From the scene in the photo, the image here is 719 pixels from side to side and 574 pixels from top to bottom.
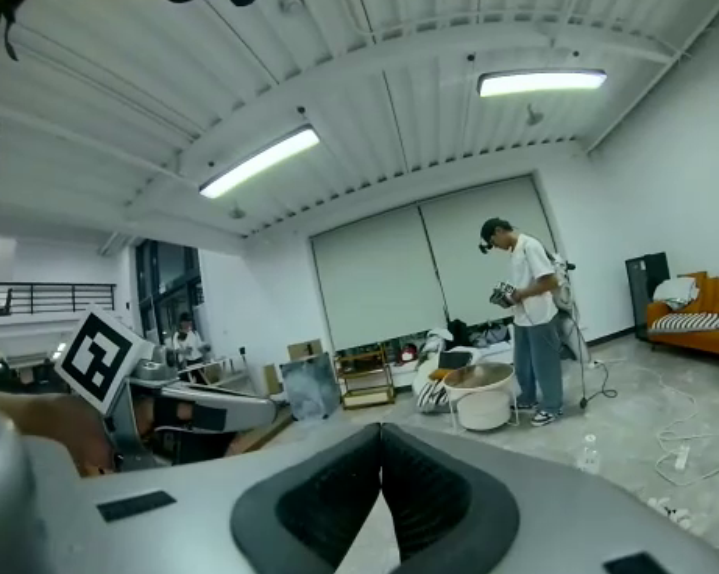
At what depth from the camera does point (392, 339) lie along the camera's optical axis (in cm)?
328.1

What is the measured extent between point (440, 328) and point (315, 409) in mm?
2006

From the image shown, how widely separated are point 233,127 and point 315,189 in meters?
1.446

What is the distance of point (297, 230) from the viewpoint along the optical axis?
11.887 ft

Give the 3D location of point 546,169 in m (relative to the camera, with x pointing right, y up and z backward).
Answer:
(2.509, 1.705, -2.511)

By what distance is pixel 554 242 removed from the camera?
263.2cm

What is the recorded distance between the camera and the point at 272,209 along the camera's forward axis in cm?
328.1

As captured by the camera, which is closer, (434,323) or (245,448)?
(245,448)

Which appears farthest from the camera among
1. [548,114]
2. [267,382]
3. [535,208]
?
[267,382]

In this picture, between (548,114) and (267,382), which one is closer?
(548,114)

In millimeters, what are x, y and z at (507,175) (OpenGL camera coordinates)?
(2002, 1603, -2763)

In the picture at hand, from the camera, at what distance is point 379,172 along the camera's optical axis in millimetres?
2962

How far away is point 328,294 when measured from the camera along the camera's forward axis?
3.604 m

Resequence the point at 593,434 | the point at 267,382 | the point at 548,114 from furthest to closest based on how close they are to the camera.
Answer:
the point at 267,382, the point at 548,114, the point at 593,434

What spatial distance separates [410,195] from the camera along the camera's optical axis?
3.100 metres

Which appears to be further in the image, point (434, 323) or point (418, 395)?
point (434, 323)

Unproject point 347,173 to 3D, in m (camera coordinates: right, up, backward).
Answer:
(-0.173, 1.422, -2.858)

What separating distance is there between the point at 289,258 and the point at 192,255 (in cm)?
280.8

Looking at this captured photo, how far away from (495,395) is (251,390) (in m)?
3.677

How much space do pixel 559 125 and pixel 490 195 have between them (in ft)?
4.415

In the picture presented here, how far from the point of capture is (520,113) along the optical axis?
1.948m

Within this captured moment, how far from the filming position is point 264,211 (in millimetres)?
3243

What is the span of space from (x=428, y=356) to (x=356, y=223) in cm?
219.6
